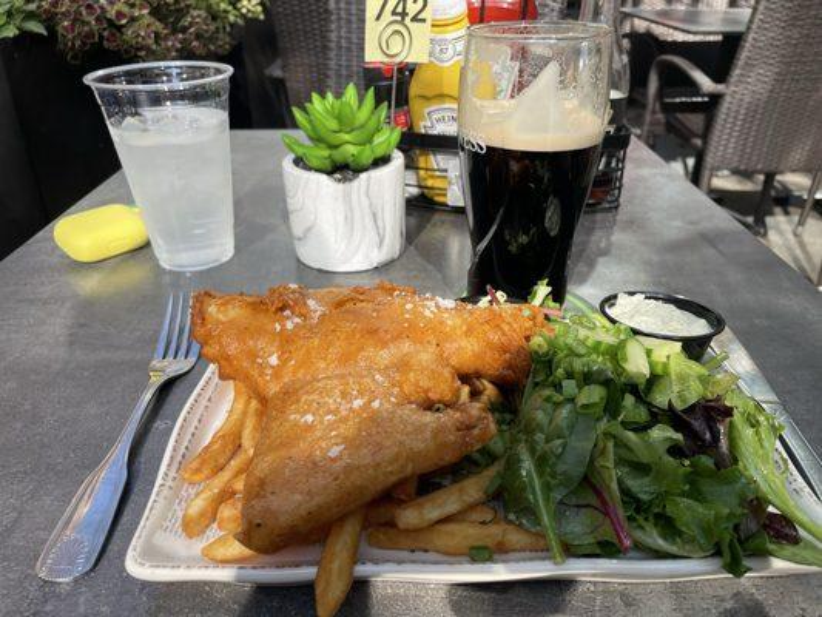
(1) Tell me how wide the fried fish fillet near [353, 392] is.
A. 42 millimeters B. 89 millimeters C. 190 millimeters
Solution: B. 89 millimeters
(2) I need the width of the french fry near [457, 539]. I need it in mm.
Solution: 12 millimeters
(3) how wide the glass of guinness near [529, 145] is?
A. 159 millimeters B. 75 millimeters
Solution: B. 75 millimeters
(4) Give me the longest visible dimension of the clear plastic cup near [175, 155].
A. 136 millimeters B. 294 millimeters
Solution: A. 136 millimeters
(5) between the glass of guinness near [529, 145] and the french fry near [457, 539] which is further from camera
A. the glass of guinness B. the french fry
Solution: A. the glass of guinness
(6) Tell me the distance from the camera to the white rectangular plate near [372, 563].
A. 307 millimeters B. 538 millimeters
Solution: A. 307 millimeters
